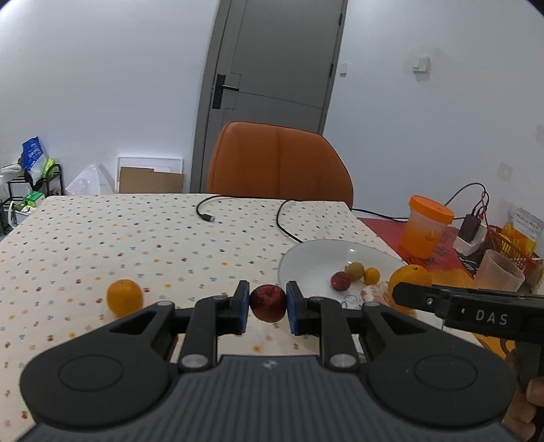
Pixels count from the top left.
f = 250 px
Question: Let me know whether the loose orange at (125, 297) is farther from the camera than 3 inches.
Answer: Yep

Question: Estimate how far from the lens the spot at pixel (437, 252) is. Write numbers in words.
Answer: Nineteen inches

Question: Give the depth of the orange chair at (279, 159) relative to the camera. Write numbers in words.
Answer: Twenty-nine inches

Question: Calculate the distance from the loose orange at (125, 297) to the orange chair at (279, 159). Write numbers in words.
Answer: Twenty-five inches

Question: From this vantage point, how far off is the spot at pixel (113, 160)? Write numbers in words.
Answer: Fifty-seven inches

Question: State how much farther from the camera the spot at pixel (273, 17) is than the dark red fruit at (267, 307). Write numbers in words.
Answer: Forty-five inches

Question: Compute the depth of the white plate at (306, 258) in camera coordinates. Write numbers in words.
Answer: Thirteen inches

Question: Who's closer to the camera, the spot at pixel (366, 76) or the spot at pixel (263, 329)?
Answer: The spot at pixel (263, 329)

